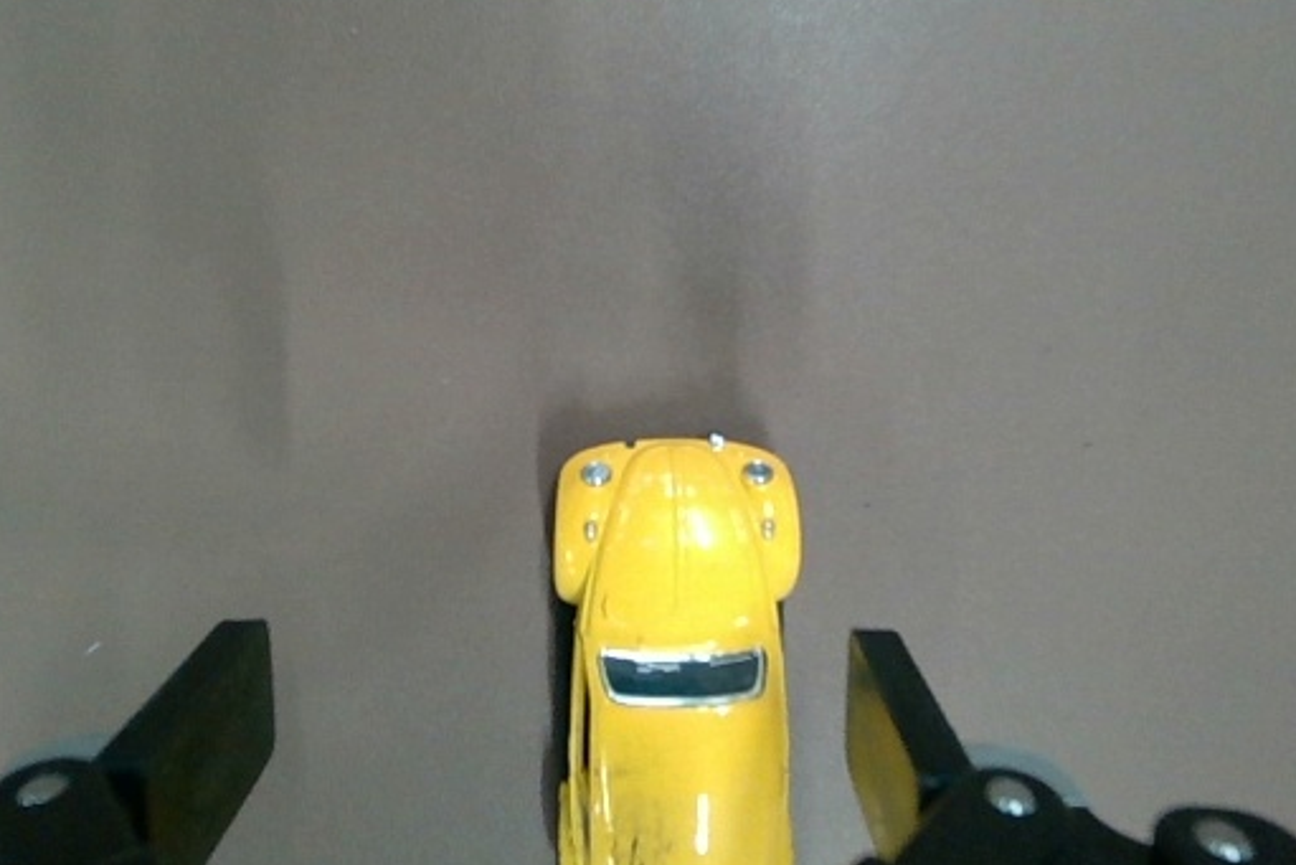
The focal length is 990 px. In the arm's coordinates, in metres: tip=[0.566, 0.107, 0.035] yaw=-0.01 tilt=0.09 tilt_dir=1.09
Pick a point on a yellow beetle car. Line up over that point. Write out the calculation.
Yellow beetle car: at (673, 528)
Going straight down, the gripper lands at: (568, 626)
Offset right in the image ~ 0.019 m
Offset up in the image ~ 0.017 m
Image right, in the arm's axes = (cos(yaw), sin(yaw)) = (cos(-0.01), sin(-0.01)) = (1.000, -0.010)
Image up, in the arm's axes = (-sin(yaw), cos(yaw)) = (0.010, 1.000)
Move = offset right * image right + offset up * image up = 0.019 * (1.000, -0.010) + 0.017 * (0.010, 1.000) = (0.019, 0.017) m
Target = tip + move = (0.566, 0.107) + (0.019, 0.017) = (0.585, 0.124) m
Length of the move = sqrt(0.019**2 + 0.017**2) = 0.025 m
Already lined up (within 0.02 m)? 0.025 >= 0.02, so no
